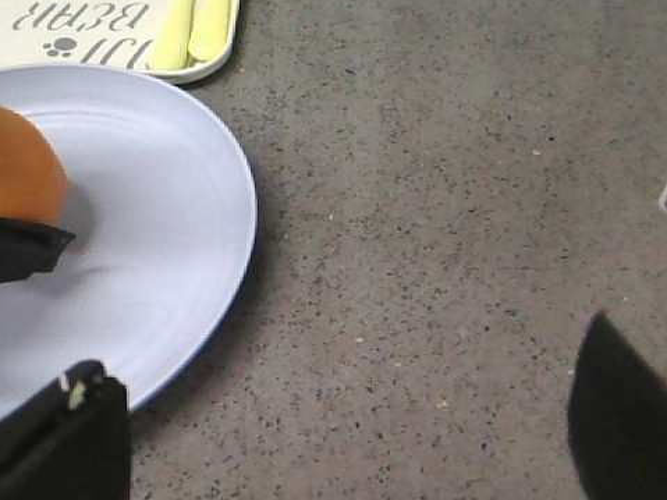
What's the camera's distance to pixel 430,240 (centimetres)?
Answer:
34.1 cm.
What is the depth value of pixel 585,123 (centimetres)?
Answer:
38.9 cm.
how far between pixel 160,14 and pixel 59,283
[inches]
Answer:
8.1 in.
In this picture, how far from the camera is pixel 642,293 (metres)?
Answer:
0.323 m.
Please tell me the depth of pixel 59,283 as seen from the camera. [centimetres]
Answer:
32.7 cm.
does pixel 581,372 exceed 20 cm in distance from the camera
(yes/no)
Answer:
No.
